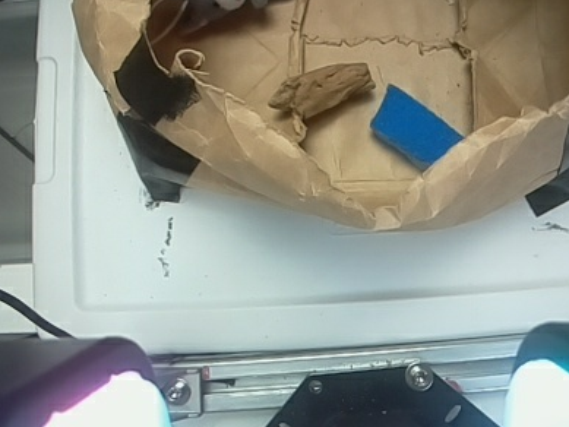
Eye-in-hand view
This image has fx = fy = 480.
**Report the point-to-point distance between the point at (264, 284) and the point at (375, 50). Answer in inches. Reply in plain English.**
They're about 6.1 inches apart.

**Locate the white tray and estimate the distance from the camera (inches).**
(385, 265), 11.0 inches

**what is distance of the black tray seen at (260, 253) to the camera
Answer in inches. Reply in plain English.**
I don't see any black tray in this image.

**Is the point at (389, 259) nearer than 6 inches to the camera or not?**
Nope.

